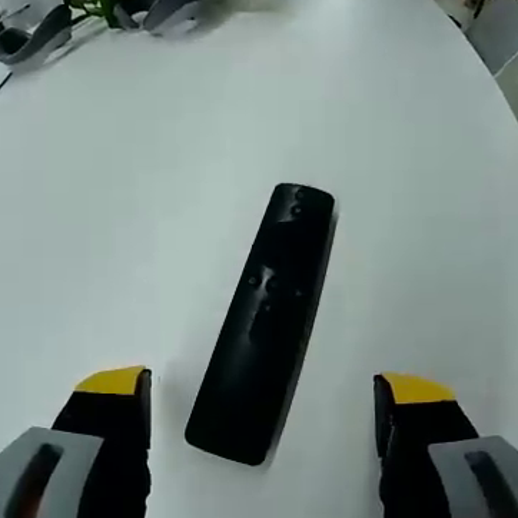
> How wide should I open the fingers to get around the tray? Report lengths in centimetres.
Not in frame.
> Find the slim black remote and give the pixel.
(264, 321)
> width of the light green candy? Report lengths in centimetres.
No light green candy in this image.
